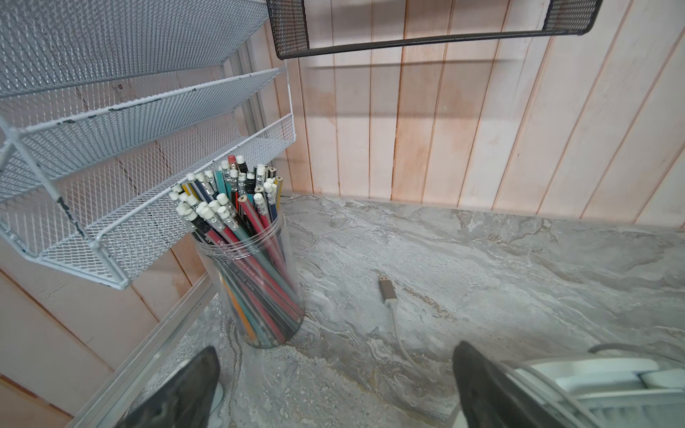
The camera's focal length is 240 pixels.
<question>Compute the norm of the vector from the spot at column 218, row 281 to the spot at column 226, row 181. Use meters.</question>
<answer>About 0.090 meters.</answer>
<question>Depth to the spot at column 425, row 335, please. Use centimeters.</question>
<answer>About 28.0 centimeters.</answer>
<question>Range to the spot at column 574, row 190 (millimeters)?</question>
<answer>About 430 millimeters.</answer>
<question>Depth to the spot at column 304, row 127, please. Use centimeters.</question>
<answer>About 51.2 centimeters.</answer>
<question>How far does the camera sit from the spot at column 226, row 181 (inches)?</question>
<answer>About 9.2 inches.</answer>
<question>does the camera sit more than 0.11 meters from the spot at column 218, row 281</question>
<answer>Yep.</answer>
